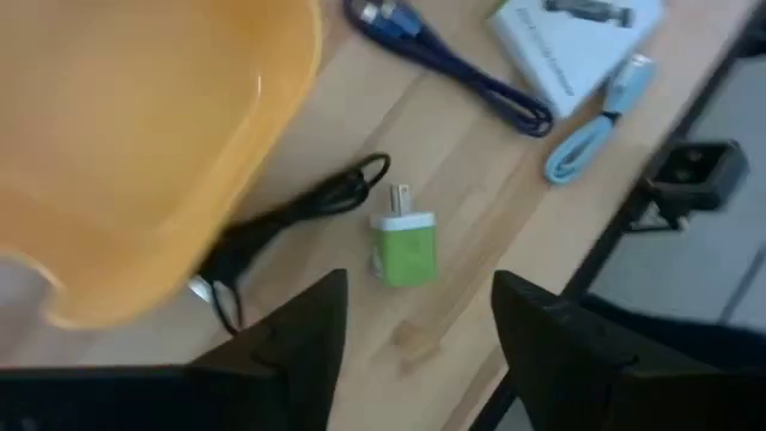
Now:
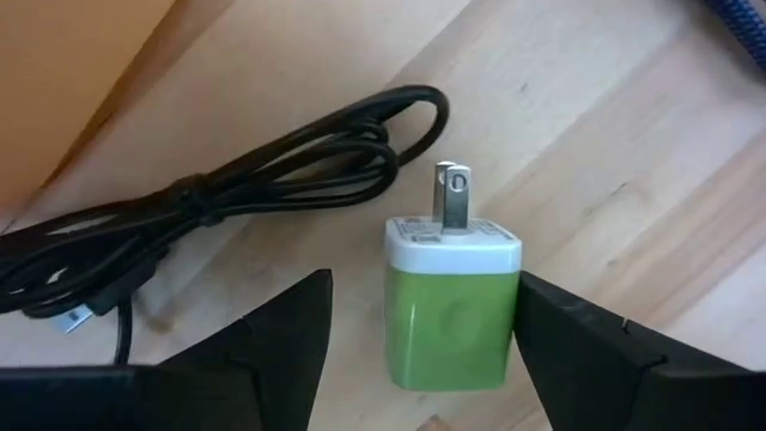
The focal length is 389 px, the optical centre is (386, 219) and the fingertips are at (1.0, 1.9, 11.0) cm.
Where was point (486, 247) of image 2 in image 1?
[420, 216]
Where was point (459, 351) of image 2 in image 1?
[415, 263]
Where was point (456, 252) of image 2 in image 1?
[408, 220]
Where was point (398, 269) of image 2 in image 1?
[385, 230]
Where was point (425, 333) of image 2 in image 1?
[399, 257]
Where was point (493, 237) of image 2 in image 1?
[423, 212]
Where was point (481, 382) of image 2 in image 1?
[427, 276]
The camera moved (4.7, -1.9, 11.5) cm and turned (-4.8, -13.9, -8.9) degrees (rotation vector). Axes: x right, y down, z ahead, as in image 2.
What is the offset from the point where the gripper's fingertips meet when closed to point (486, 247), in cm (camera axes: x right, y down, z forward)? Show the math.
Match in image 1: (420, 216)
Lens distortion: small
With the camera's turn undone = (420, 216) rotated by (4.8, 13.9, 8.9) degrees = (522, 196)
Disparity in y = 196 − 247 = -51 px
Pixels from centre = 196 − 219 = -23 px
Depth = (focal length × move down − pixels from centre × move ahead) ÷ disparity = (389 × (-1.9) − (-23) × 11.5) ÷ (-51) = (-739.1 − (-264.5)) ÷ (-51) = -474.6 ÷ (-51) = 9.3 cm
Right of the camera = (x − centre x) × depth ÷ focal length = (486 − 386) × 9.3 ÷ 389 = 2.4 cm
Down from the camera = (y − centre y) × depth ÷ focal length = (247 − 219) × 9.3 ÷ 389 = 0.7 cm
From the fingertips = (right, down, depth) − fingertips = (2.4, 0.7, 9.3) − (1.0, 1.9, 11.0) = (1.4, -1.2, -1.7) cm
Would the fingertips close on that exact spot? maybe
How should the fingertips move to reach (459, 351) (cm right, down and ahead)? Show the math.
Match in image 1: (415, 263)
Lens distortion: small
With the camera's turn undone = (415, 263) rotated by (4.8, 13.9, 8.9) degrees = (508, 243)
Disparity in y = 243 − 351 = -108 px
Pixels from centre = 243 − 219 = 24 px
Depth = (focal length × move down − pixels from centre × move ahead) ÷ disparity = (389 × (-1.9) − 24 × 11.5) ÷ (-108) = (-739.1 − 276) ÷ (-108) = -1015.1 ÷ (-108) = 9.4 cm
Right of the camera = (x − centre x) × depth ÷ focal length = (459 − 386) × 9.4 ÷ 389 = 1.8 cm
Down from the camera = (y − centre y) × depth ÷ focal length = (351 − 219) × 9.4 ÷ 389 = 3.2 cm
From the fingertips = (right, down, depth) − fingertips = (1.8, 3.2, 9.4) − (1.0, 1.9, 11.0) = (0.8, 1.3, -1.6) cm
Would the fingertips close on that exact spot? yes
